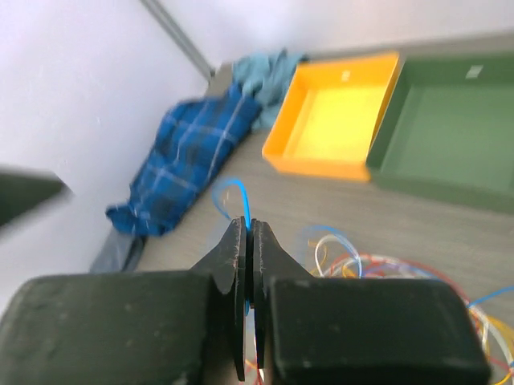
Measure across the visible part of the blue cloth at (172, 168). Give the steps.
Physical size ≈ 38.6 cm
Opposite edges: (124, 233), (235, 84)
Size in the image = √((235 − 124)² + (233 − 84)²) = 186 px
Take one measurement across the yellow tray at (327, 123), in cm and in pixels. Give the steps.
Physical size ≈ 20.6 cm
Opposite edges: (312, 175), (344, 60)
Size in the image = √((344 − 312)² + (175 − 60)²) = 119 px
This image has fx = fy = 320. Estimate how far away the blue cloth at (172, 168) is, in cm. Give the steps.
Depth = focal length × physical size / size in the image = 320 × 38.6 / 186 = 66.4 cm
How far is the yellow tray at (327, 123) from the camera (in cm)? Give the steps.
Depth = focal length × physical size / size in the image = 320 × 20.6 / 119 = 55.4 cm
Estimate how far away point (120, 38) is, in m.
0.71
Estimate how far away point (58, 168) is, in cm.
65.8
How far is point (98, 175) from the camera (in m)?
0.72
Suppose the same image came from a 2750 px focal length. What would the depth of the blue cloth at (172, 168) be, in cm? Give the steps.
Depth = focal length × physical size / size in the image = 2750 × 38.6 / 186 = 570.7 cm
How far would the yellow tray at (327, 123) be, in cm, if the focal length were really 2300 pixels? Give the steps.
Depth = focal length × physical size / size in the image = 2300 × 20.6 / 119 = 398.2 cm
